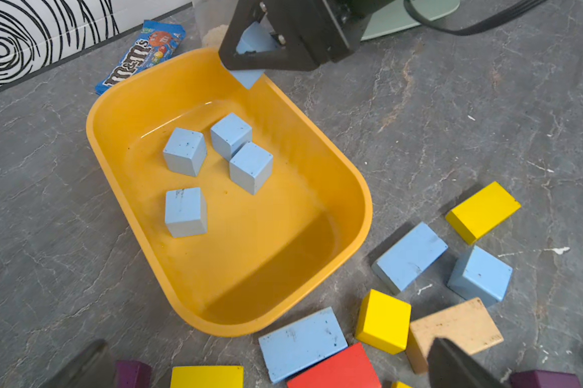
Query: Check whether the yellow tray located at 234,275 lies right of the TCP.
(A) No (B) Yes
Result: A
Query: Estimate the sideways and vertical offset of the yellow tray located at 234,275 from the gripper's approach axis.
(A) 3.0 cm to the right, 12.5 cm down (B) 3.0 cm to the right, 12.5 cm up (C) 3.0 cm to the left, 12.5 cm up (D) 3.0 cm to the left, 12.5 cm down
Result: D
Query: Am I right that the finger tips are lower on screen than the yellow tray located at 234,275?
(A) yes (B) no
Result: A
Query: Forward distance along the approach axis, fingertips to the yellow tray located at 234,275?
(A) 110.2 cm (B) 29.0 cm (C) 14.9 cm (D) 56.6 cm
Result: C
